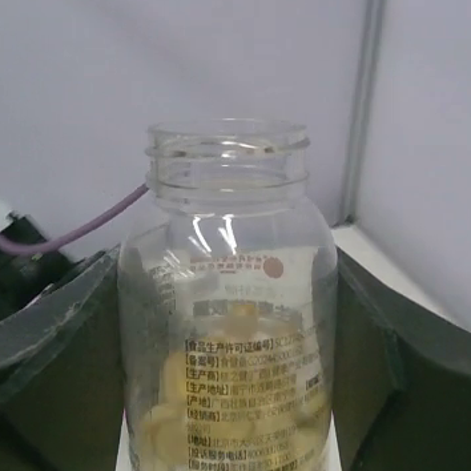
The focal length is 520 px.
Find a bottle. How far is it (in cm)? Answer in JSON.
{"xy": [228, 261], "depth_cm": 10.5}
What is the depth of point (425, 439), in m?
0.067
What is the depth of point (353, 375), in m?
0.105
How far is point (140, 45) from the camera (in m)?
0.832
